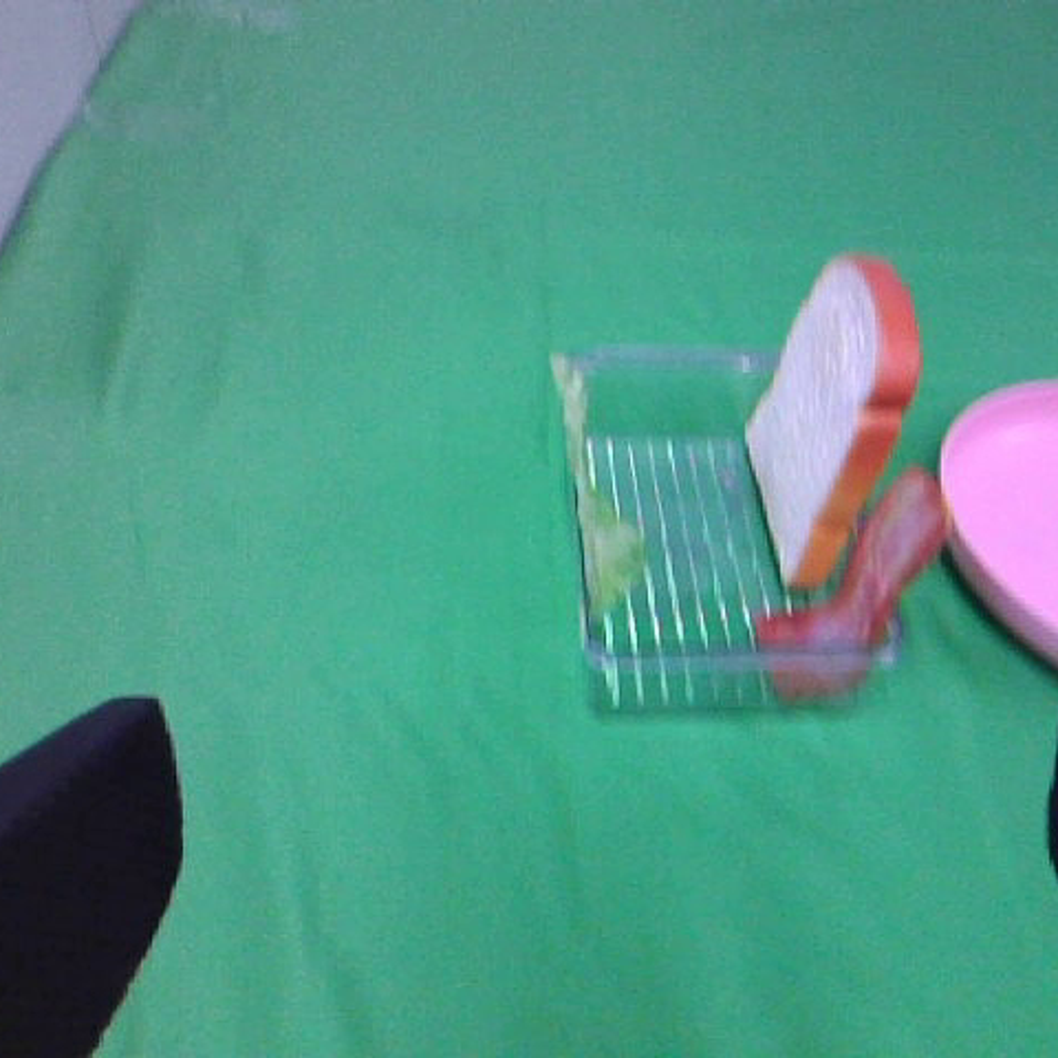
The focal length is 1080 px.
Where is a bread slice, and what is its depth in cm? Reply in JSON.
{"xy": [823, 428], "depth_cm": 49.4}
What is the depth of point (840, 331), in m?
0.49
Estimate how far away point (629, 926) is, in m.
0.41
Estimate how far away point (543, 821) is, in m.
0.43
